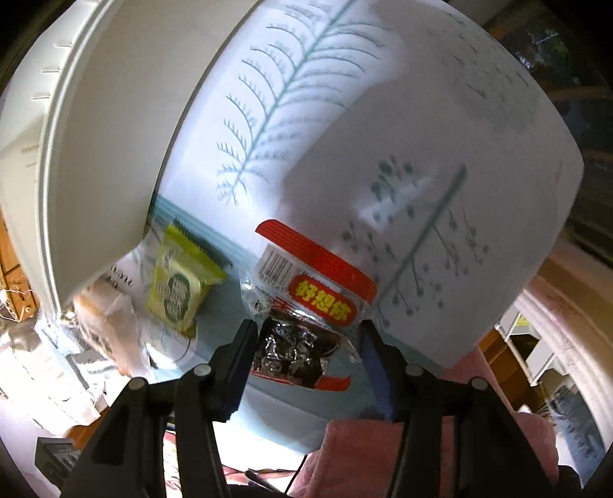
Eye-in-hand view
Operator: Give me the depth of pixel (283, 87). Give it in centimeters. Format: JSON
Robot: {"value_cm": 10.4}
Operator: Pixel (506, 264) or pixel (376, 376): which one is nearer the camera? Format: JSON
Robot: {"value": "pixel (376, 376)"}
Operator: distance from pixel (283, 87) to pixel (267, 169), in centimeters? Format: JSON
Robot: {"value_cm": 5.1}
Operator: From where this photo was taken, how far away is pixel (298, 65), in centimeters? Format: JSON
Robot: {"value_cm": 9.8}
Operator: Distance from camera to pixel (267, 169): does it exceed 20 centimeters? Format: JSON
Robot: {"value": false}
Operator: Range to pixel (299, 374), in centimeters? Format: JSON
Robot: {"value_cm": 12.0}
Operator: What's the camera's distance to pixel (407, 191), in centimeters? Format: JSON
Robot: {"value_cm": 11.9}
Operator: Please estimate how far pixel (506, 264) lies from pixel (376, 376). Give it in centimeters. Format: JSON
Robot: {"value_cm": 12.7}
